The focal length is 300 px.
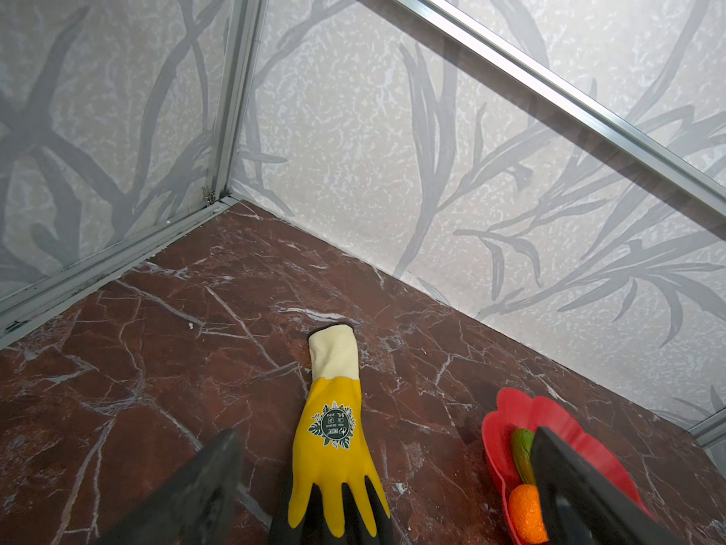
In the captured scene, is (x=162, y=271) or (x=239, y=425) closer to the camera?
(x=239, y=425)

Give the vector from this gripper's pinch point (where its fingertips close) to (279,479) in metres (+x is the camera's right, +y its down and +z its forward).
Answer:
(-0.080, 0.123, 0.187)

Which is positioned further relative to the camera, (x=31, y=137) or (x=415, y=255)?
(x=415, y=255)

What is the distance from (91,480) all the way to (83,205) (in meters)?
0.30

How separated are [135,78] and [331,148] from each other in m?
0.28

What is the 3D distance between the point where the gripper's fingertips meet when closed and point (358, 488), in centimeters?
21.5

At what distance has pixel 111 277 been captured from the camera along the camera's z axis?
366 mm

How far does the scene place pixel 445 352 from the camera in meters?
0.51

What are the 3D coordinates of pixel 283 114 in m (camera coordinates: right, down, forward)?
(-0.139, -0.262, 0.555)

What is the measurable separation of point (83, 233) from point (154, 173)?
121mm

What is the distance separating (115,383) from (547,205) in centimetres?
64.2

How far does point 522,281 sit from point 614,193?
0.21 metres

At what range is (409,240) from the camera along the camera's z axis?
61.7cm

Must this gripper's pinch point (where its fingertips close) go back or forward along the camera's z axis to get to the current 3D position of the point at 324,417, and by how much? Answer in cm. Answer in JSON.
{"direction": "forward", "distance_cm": 20.8}

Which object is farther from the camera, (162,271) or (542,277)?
(542,277)

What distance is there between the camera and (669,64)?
0.41 metres

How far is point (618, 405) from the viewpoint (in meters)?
0.61

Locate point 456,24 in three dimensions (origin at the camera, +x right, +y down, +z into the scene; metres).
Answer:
(0.134, -0.327, 0.421)

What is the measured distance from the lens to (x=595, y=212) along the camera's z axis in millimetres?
522

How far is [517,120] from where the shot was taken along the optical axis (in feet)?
1.59

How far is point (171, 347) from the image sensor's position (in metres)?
0.33

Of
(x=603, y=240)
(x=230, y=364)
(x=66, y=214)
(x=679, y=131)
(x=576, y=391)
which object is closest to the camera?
(x=230, y=364)

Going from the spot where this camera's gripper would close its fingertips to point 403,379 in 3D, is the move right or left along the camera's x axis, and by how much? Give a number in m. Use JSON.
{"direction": "right", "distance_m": 0.052}

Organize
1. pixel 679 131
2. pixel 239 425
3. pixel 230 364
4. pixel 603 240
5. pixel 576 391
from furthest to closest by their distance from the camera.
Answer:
pixel 576 391
pixel 603 240
pixel 679 131
pixel 230 364
pixel 239 425

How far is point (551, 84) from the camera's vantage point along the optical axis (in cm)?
42.2

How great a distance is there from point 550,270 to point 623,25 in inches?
14.64

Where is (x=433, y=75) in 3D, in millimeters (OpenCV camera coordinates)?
(114, -295, 482)
